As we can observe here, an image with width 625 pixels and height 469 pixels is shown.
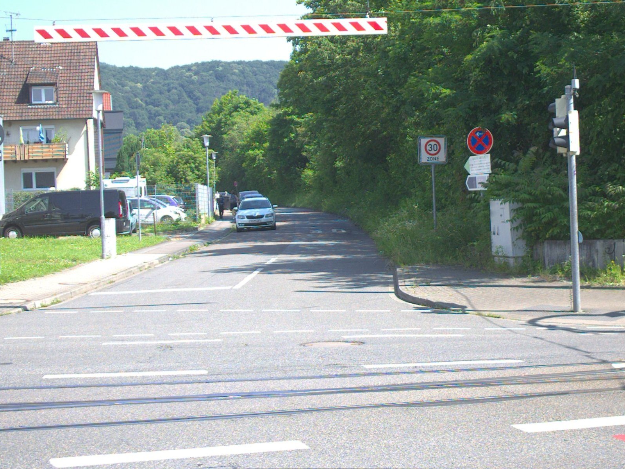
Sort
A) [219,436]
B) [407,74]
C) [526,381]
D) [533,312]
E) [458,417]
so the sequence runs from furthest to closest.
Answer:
[407,74], [533,312], [526,381], [458,417], [219,436]

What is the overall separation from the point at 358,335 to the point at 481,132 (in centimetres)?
1226

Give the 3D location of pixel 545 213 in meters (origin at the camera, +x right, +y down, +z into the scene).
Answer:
(4.21, -0.38, 24.21)

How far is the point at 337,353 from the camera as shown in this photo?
1424cm

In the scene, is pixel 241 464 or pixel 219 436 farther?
pixel 219 436

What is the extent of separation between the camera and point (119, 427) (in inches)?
361

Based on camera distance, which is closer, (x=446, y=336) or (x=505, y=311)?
(x=446, y=336)

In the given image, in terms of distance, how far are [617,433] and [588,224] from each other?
11480mm

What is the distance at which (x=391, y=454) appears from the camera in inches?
311

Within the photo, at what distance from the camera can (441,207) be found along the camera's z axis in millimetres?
39378

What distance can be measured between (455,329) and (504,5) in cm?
1184

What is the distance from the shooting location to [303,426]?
8.88 meters

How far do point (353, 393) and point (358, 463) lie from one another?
9.33ft

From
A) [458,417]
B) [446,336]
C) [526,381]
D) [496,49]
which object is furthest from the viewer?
[496,49]

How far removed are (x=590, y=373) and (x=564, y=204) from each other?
44.0 ft

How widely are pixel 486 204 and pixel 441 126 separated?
10764 millimetres

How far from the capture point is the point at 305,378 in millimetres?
11678

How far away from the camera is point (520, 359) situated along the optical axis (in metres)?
13.1

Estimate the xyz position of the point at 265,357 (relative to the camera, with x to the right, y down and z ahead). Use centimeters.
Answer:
(-48, 127, 1383)

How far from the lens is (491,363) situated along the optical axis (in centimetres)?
1273

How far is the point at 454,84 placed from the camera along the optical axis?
92.5ft

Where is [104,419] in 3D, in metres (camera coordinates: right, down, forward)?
(-1.46, 1.29, 9.39)

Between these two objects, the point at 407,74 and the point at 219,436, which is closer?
the point at 219,436
